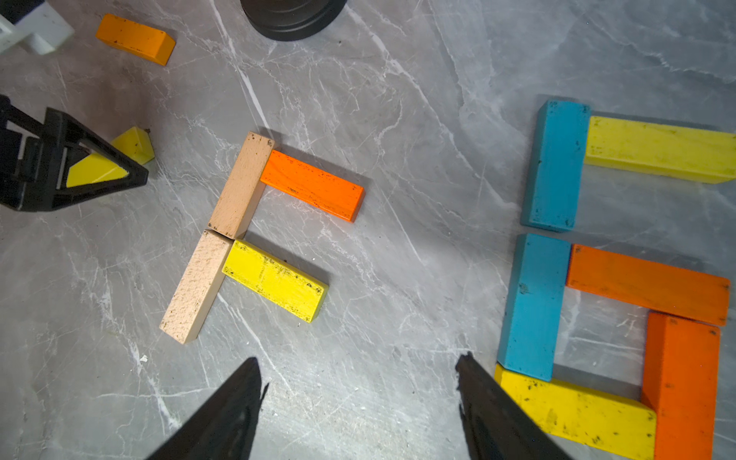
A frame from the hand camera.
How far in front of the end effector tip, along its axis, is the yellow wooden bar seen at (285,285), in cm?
approx. 10.6 cm
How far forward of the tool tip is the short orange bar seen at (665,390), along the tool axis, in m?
approx. 0.040 m
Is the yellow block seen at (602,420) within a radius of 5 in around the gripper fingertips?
nope
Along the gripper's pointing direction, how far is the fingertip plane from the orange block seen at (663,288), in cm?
approx. 7.3 cm
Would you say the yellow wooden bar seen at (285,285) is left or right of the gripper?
left
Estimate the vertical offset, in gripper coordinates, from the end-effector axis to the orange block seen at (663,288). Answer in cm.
2.2 cm down
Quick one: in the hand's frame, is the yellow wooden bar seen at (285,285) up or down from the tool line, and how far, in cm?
4.8 cm down
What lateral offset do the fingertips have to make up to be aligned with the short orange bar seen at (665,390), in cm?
19.0 cm right
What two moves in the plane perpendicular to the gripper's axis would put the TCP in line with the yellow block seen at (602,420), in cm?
15.4 cm right and 9.0 cm down
